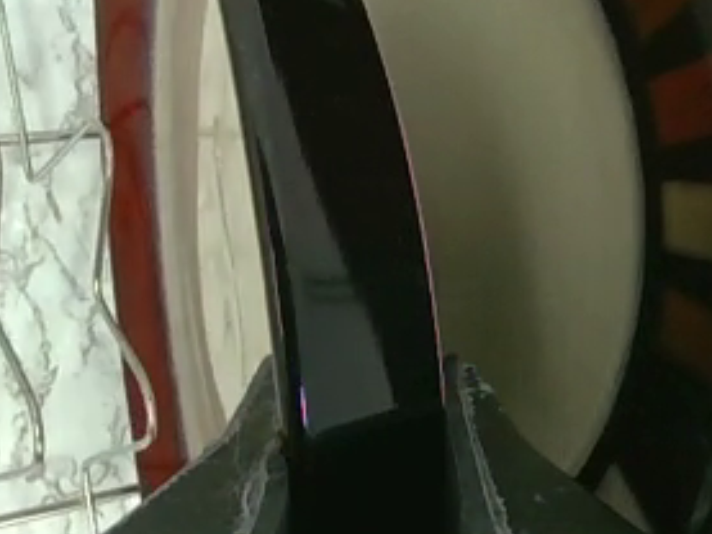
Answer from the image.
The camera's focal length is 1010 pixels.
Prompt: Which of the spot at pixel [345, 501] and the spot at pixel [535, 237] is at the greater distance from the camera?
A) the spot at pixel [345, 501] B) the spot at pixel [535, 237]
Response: B

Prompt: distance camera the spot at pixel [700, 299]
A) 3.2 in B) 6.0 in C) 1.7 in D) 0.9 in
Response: B

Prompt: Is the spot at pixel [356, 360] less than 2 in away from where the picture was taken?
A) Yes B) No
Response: B

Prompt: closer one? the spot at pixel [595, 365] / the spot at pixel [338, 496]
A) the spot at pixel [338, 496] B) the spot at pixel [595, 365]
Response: A

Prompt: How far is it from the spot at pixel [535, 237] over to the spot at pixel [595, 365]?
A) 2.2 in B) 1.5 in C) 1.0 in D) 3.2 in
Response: C

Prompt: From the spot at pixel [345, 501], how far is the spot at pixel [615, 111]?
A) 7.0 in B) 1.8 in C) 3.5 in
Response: C

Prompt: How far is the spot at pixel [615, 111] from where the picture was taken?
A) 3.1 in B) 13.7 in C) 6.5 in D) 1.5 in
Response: C

